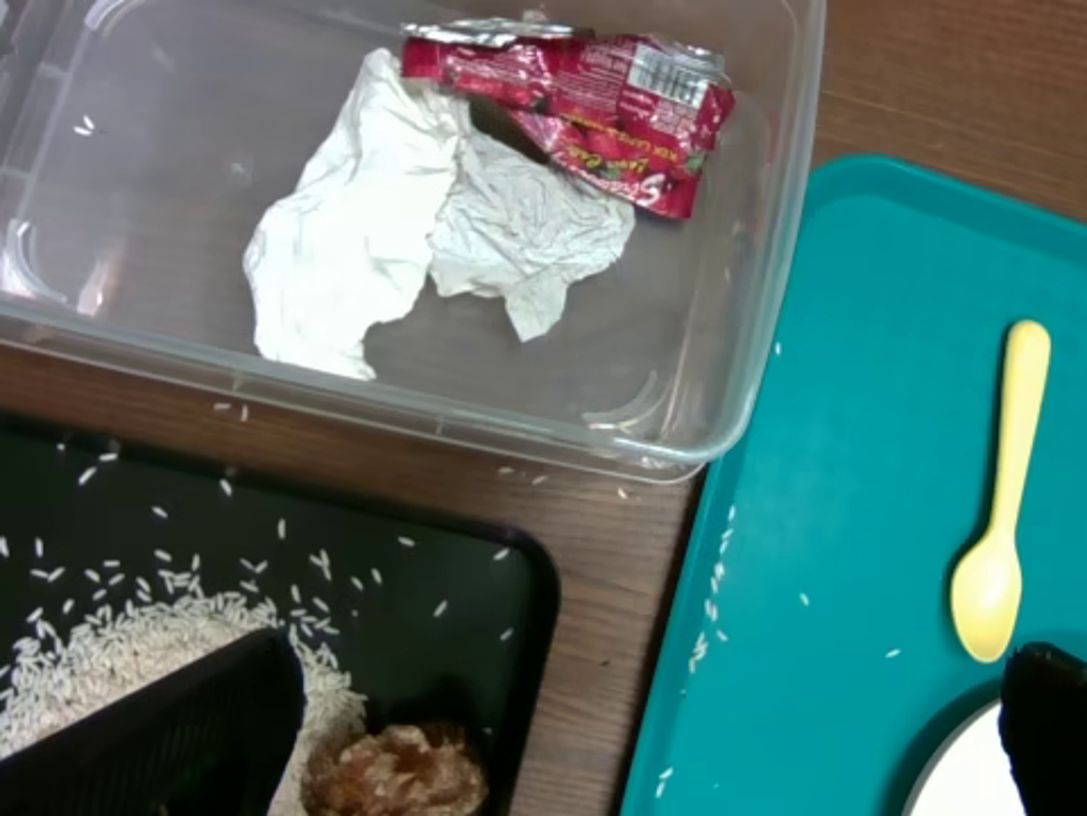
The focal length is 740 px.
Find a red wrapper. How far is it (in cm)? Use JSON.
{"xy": [619, 100], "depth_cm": 31.6}
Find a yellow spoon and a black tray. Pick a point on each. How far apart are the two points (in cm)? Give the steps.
Yellow spoon: pixel (986, 588), depth ≈ 32.9 cm
Black tray: pixel (433, 667), depth ≈ 30.2 cm
Offset across the image ≈ 24.1 cm
Depth offset = 32.9 - 30.2 = 2.7 cm
Total distance = sqrt(offset across the image^2 + depth offset^2) = sqrt(24.1^2 + 2.7^2) = 24.3 cm
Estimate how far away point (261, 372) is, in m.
0.27
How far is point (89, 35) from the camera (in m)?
0.31
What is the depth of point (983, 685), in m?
0.33
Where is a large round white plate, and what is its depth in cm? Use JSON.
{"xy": [961, 774], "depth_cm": 31.6}
